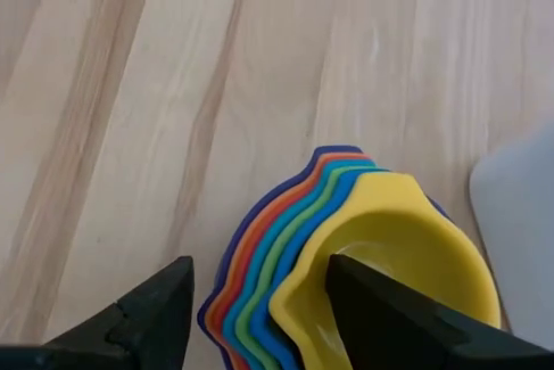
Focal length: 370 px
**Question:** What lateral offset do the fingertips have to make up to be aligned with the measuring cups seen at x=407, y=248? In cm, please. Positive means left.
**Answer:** -4.4

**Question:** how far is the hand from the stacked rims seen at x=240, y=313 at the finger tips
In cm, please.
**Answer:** 1.5

